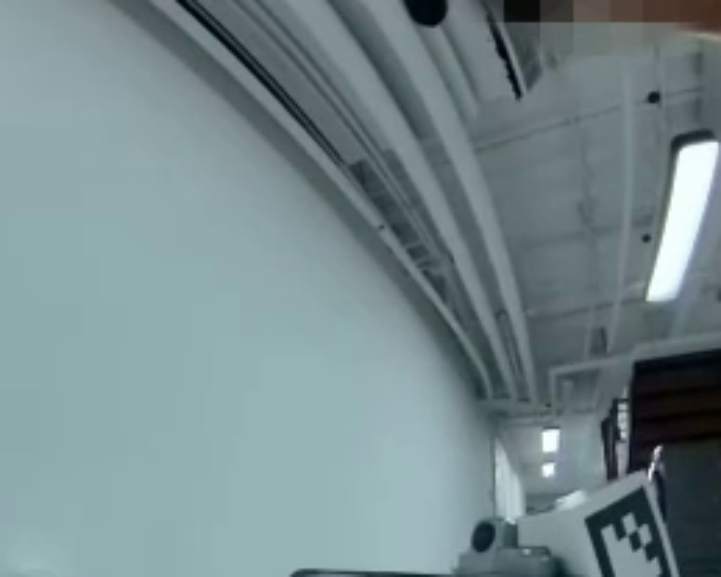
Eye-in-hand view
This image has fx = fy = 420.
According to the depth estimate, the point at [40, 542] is 359 mm from the camera.
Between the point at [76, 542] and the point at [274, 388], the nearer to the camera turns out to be the point at [76, 542].
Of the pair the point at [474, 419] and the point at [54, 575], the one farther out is the point at [474, 419].
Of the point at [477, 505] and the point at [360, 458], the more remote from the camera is the point at [477, 505].
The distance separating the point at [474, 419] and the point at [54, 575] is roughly 3415 mm.
